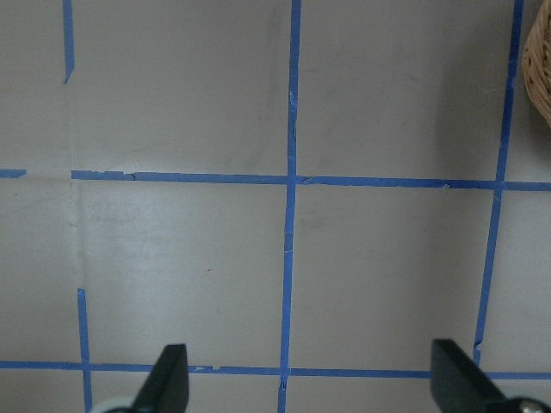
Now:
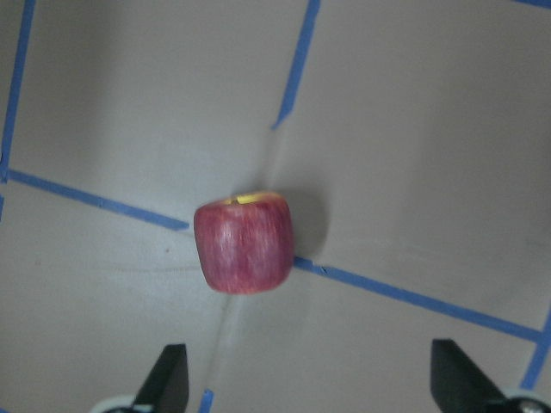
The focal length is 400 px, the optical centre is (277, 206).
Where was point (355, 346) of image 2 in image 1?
[148, 198]
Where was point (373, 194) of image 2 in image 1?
[123, 94]
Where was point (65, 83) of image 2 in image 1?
out of view
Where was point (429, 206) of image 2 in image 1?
[160, 91]
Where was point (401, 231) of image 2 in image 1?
[149, 113]
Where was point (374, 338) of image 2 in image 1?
[158, 188]
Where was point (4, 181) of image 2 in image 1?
out of view
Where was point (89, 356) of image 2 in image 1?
out of view
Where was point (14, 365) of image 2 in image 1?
out of view
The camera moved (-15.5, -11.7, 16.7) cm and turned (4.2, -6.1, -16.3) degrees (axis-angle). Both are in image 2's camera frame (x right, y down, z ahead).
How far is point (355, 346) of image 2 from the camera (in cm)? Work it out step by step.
Same point in image 1: (148, 198)
Lens distortion: small
With the camera's turn undone = (148, 198) rotated by (-4.2, 6.1, 16.3) degrees = (196, 198)
Parallax in x = 196 - 355 = -159 px
Pixels from centre = 196 - 277 = -81 px
Depth = (focal length · move right - pixels from centre · move ahead) / parallax = (400 · (-15.5) - (-81) · 16.7) / (-159) = (-6200 - (-1352.7)) / (-159) = -4847.3 / (-159) = 30.5 cm
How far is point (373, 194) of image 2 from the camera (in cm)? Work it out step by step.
Same point in image 1: (123, 94)
Lens distortion: small
With the camera's turn undone = (123, 94) rotated by (-4.2, 6.1, 16.3) degrees = (203, 97)
Parallax in x = 203 - 373 = -170 px
Pixels from centre = 203 - 277 = -74 px
Depth = (focal length · move right - pixels from centre · move ahead) / parallax = (400 · (-15.5) - (-74) · 16.7) / (-170) = (-6200 - (-1235.8)) / (-170) = -4964.2 / (-170) = 29.2 cm
